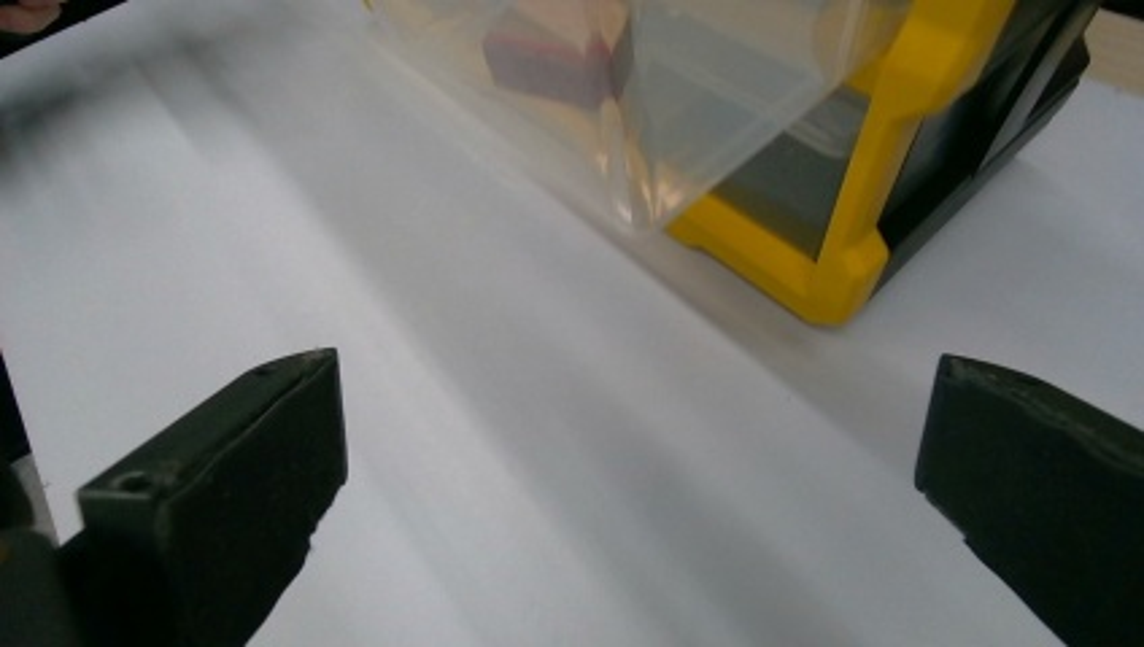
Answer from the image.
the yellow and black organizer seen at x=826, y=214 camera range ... 8.3 inches
